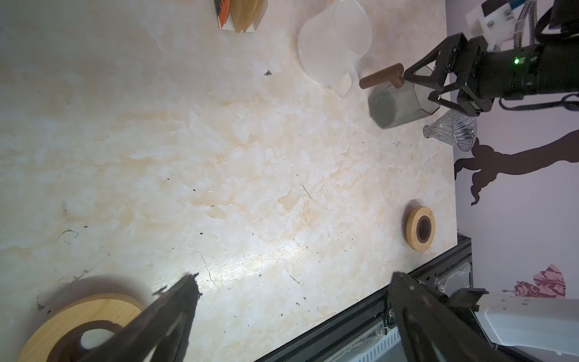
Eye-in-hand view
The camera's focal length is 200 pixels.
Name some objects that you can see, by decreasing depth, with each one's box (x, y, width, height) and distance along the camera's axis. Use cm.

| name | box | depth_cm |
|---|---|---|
| wooden ring | [406, 207, 29, 45] | 48.9 |
| clear glass container | [369, 66, 71, 63] | 39.7 |
| frosted plastic pitcher | [298, 0, 74, 98] | 28.9 |
| wooden ring | [17, 293, 126, 69] | 21.0 |

